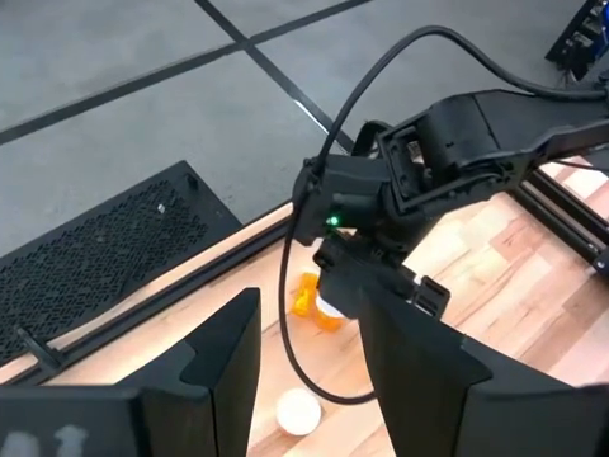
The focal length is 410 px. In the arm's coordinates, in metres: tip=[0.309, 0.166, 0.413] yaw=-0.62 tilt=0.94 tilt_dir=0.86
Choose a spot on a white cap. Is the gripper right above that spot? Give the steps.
White cap: at (298, 405)
Where the gripper would land: (239, 454)
Gap right in the image ≈ 0.058 m
Gap up in the image ≈ 0.040 m
Image right, in the arm's axes = (cos(yaw), sin(yaw)) = (cos(-0.62), sin(-0.62)) = (0.814, -0.581)
Image up, in the arm's axes = (-sin(yaw), cos(yaw)) = (0.581, 0.814)
Move = gap right × image right + gap up × image up = 0.058 × (0.814, -0.581) + 0.040 × (0.581, 0.814) = (0.070, -0.001) m
New position = tip + move = (0.309, 0.166) + (0.070, -0.001) = (0.379, 0.165) m
Length of the move = √(0.070² + (-0.001)²) = 0.070 m
Lined up (within 0.02 m)? 0.070 ≥ 0.02, so no
